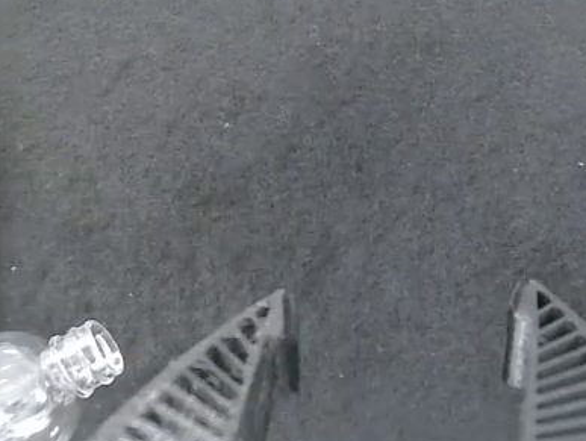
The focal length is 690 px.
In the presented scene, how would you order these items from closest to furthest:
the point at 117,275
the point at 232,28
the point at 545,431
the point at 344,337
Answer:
the point at 545,431, the point at 344,337, the point at 117,275, the point at 232,28

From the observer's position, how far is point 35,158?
285 mm

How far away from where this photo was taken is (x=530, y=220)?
218 mm

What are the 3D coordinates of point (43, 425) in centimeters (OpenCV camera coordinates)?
(-7.0, 5.8, 20.2)

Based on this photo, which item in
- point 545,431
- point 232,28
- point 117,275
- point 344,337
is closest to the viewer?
point 545,431

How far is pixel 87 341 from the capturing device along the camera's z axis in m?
0.207

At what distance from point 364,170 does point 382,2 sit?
7.9 centimetres

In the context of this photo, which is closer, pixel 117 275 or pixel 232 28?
pixel 117 275

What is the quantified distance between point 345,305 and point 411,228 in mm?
34

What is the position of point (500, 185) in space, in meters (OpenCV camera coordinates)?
(0.070, -0.012, 0.226)

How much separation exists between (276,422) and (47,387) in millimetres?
66

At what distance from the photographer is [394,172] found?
239 millimetres

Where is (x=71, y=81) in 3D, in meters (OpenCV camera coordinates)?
(-0.092, -0.059, 0.300)

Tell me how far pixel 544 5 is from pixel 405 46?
55 millimetres

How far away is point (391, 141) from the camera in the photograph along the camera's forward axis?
0.804 feet

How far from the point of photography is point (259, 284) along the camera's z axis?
9.15 inches

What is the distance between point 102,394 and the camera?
22.9cm

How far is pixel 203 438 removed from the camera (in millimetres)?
96

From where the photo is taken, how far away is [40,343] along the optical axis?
212mm

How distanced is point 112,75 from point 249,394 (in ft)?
0.721

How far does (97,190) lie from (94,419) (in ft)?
0.286

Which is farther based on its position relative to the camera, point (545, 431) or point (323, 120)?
point (323, 120)
